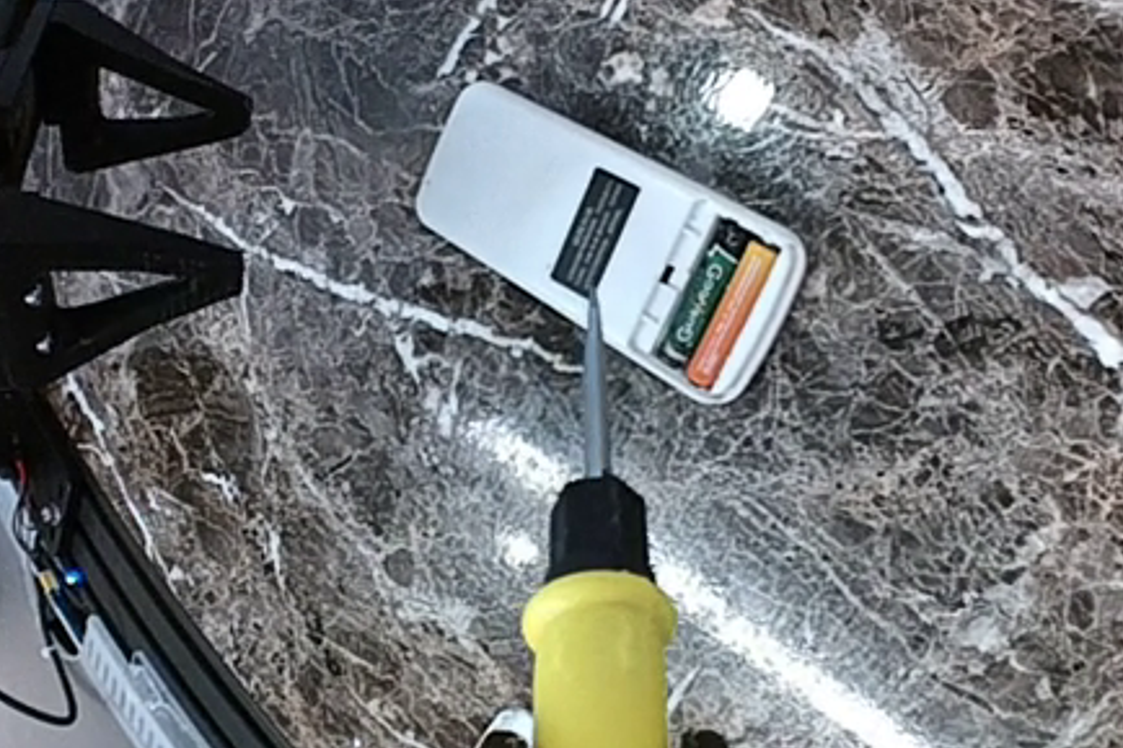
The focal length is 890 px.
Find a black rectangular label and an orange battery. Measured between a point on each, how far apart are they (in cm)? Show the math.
Black rectangular label: pixel (593, 234), depth ≈ 26.2 cm
Orange battery: pixel (743, 291), depth ≈ 24.2 cm
Gap in the image plane ≈ 4.5 cm
Depth gap = 26.2 − 24.2 = 2.0 cm
Straight-line distance = √(gap in the image plane² + depth gap²) = √(4.5² + 2.0²) = 4.9 cm
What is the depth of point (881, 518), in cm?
23.4
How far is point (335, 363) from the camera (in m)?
0.346
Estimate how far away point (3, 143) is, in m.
0.213
